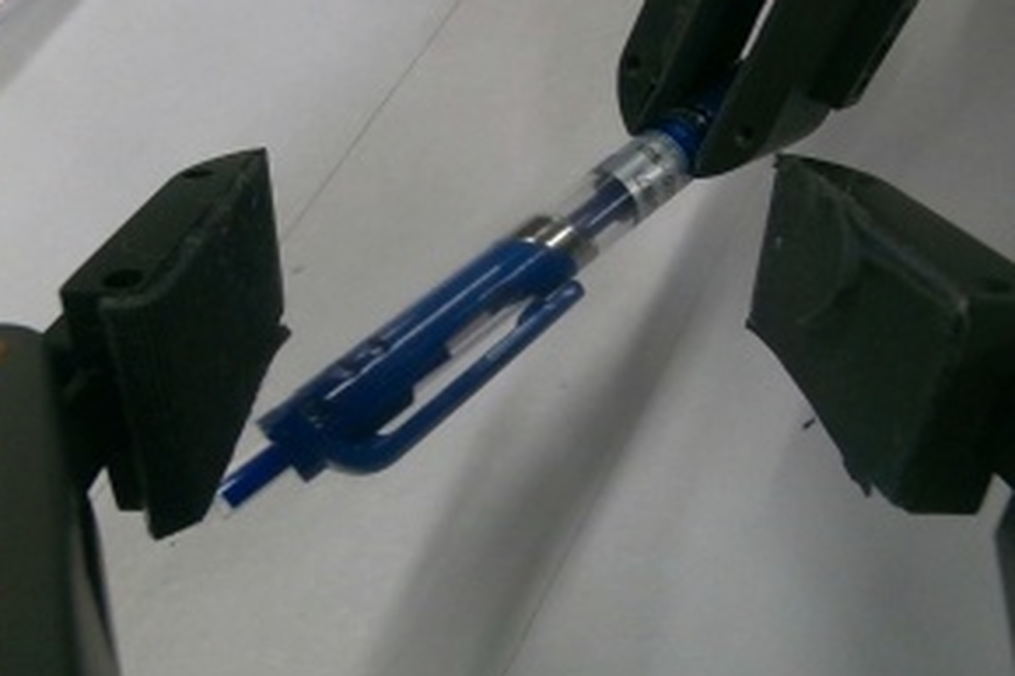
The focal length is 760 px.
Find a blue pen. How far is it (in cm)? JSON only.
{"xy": [337, 425], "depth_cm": 10.3}
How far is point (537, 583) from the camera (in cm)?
14.0
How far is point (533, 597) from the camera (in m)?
0.14
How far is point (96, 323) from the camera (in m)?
0.08
